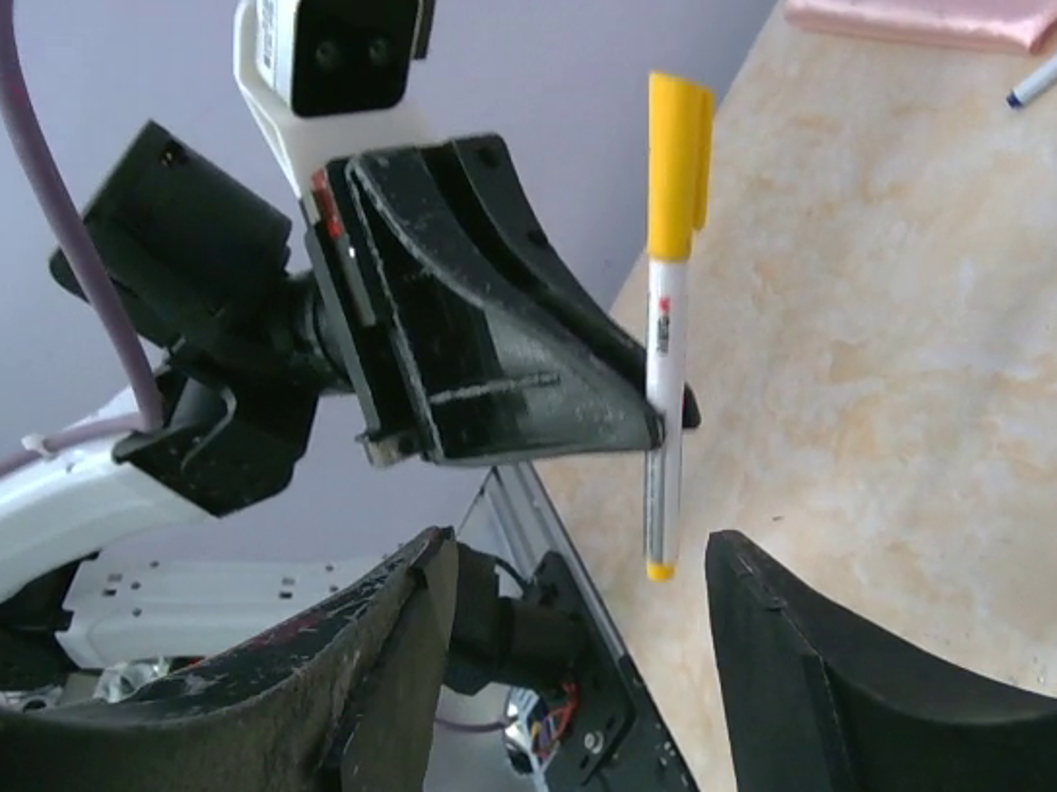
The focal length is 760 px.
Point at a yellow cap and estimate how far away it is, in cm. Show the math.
Position in the image: (679, 115)
Edge pixels: (679, 261), (681, 78)
Size in pixels = √((681 − 679)² + (261 − 78)²) = 183 px
Actual size ≈ 4.0 cm
Depth = focal length × actual size / size in pixels = 760 × 4.0 / 183 = 16.6 cm
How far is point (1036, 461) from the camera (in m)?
0.324
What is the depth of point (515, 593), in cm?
68.0
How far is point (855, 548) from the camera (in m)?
0.391
